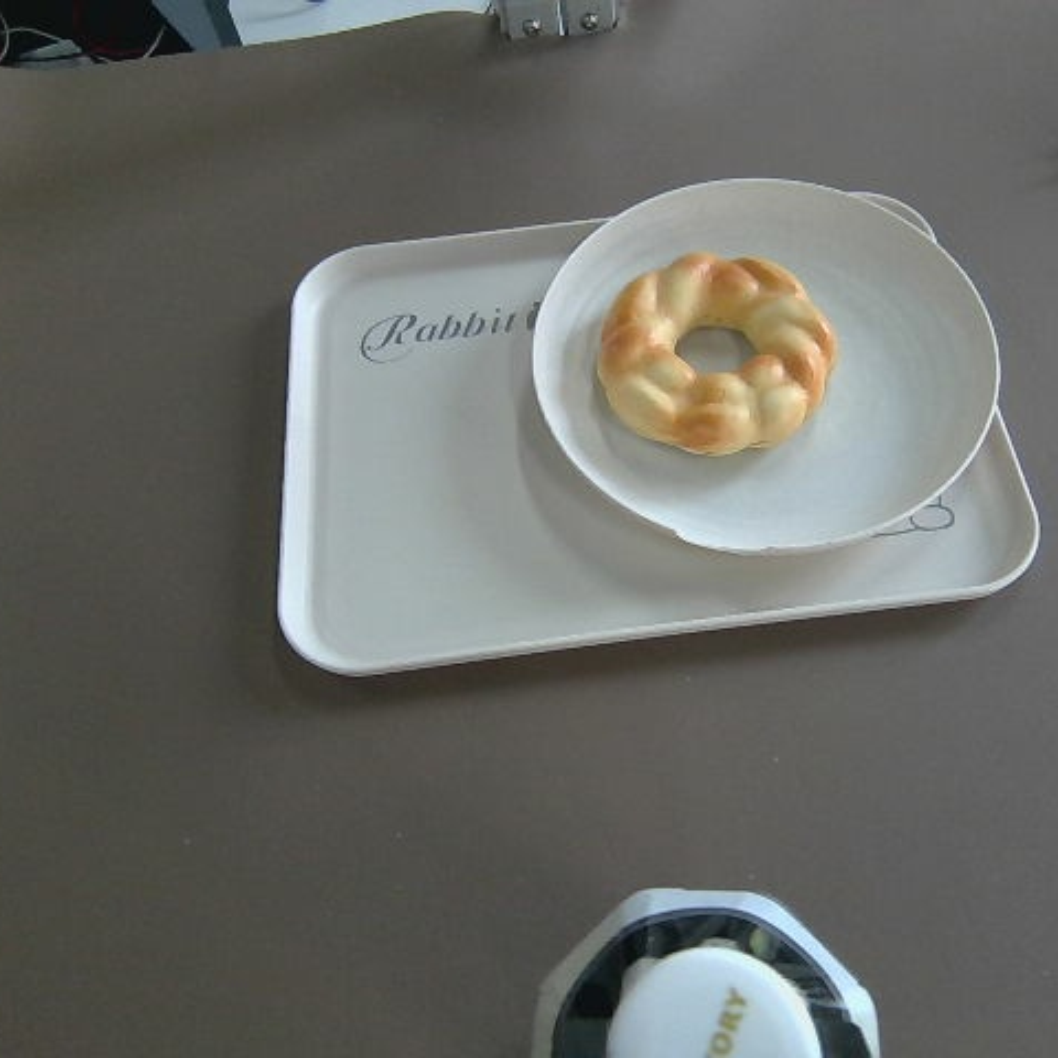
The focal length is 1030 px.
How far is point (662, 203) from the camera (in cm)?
48.9
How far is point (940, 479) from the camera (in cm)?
41.4
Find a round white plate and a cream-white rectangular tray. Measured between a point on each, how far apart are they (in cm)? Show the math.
Round white plate: pixel (904, 417), depth ≈ 45.0 cm
Cream-white rectangular tray: pixel (444, 538), depth ≈ 43.2 cm
Gap in the image plane ≈ 20.6 cm
Depth gap = 45.0 − 43.2 = 1.8 cm
Total distance = √(gap in the image plane² + depth gap²) = √(20.6² + 1.8²) = 20.7 cm
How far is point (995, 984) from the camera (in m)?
0.345
